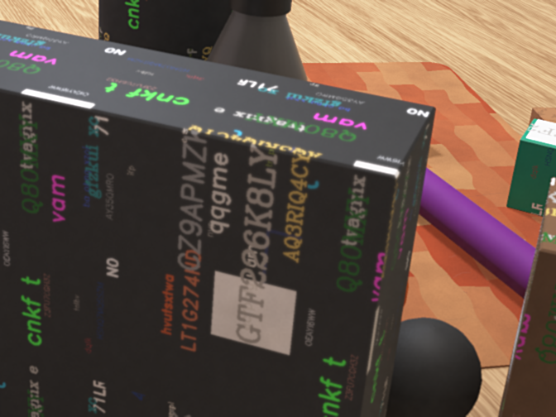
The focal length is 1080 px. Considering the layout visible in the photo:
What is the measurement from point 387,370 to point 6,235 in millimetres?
144

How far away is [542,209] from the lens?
66.2 centimetres

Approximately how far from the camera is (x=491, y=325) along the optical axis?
0.552m

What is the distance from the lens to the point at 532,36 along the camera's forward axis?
0.980m

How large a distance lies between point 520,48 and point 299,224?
67.0cm

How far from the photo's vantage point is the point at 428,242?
0.623 m

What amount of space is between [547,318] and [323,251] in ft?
0.362

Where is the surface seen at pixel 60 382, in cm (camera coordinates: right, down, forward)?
(-7.8, 6.2, 38.7)

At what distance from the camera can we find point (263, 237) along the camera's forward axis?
1.094 ft

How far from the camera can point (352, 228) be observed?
32.2 cm

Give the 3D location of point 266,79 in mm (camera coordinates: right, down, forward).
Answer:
(-4, -44, 369)

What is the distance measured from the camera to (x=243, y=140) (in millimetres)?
323

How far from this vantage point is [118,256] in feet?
1.164

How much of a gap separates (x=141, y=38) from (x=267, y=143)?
0.245m

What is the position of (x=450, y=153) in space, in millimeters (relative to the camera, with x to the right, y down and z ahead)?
(117, -37, 736)

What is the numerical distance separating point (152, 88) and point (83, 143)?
0.031m

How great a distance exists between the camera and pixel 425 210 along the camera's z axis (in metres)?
0.631
